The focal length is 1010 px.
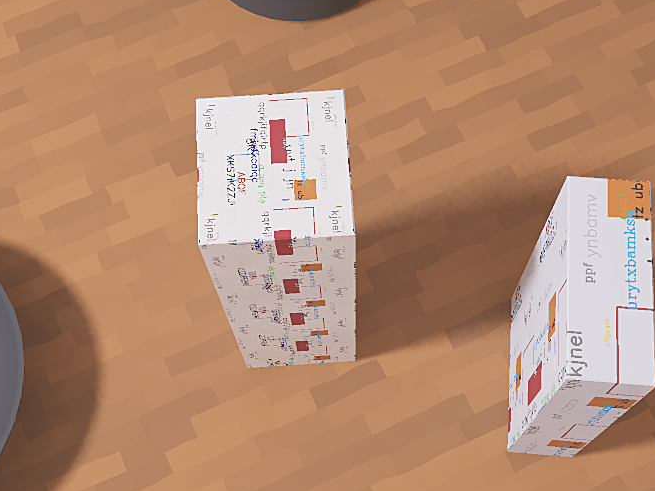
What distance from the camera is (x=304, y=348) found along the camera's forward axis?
58.2 centimetres

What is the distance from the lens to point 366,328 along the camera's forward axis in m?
0.623

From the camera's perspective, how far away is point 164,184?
66.3 centimetres

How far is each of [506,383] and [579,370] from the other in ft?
0.605

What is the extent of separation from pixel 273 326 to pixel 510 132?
0.763 ft

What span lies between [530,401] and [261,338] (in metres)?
0.149

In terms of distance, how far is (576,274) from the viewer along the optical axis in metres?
0.442

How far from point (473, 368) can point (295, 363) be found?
10.8 centimetres

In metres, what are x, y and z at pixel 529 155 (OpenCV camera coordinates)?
(0.133, -0.059, 0.663)

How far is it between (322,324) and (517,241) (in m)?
0.166

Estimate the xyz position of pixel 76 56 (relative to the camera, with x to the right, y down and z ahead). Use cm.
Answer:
(-17.3, -13.1, 70.0)

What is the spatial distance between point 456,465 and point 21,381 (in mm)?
254

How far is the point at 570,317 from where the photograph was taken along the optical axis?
435 mm

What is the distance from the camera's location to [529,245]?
640mm

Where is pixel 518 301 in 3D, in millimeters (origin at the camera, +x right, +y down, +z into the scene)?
(113, 33, 594)

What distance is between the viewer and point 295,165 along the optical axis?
1.426ft

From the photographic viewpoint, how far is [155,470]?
0.595 m

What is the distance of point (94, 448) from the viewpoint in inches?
23.67
